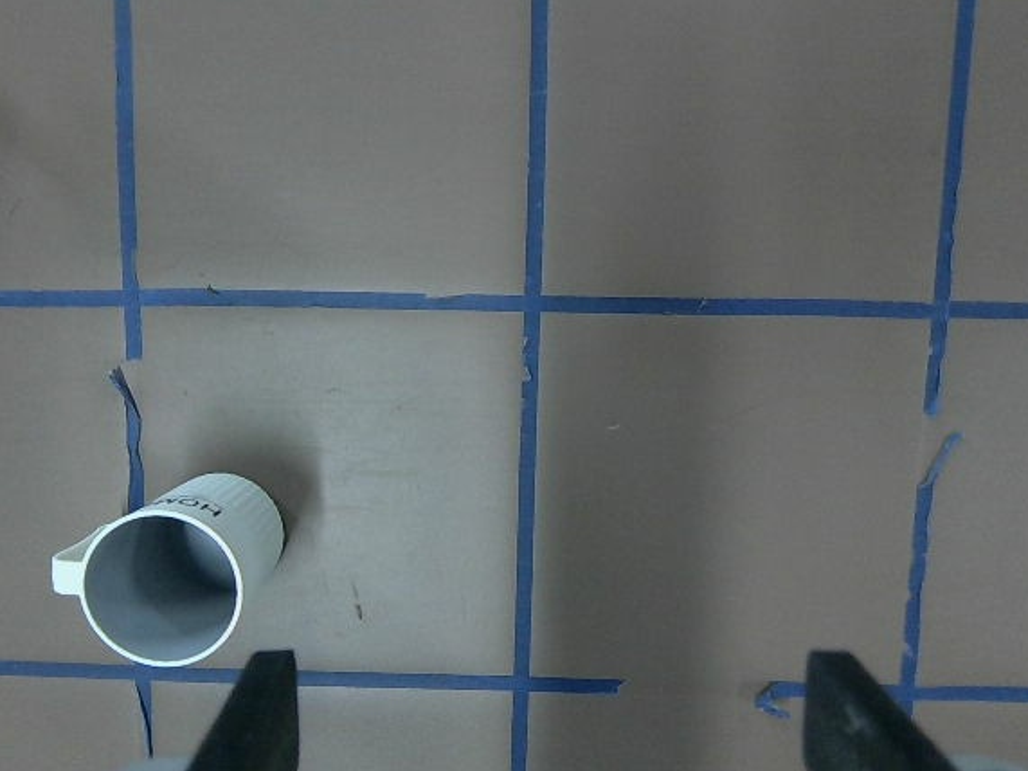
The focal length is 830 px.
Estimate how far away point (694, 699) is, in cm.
52.7
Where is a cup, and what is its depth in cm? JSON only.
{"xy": [161, 577], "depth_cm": 49.7}
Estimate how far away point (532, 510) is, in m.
0.515
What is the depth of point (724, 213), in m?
0.492
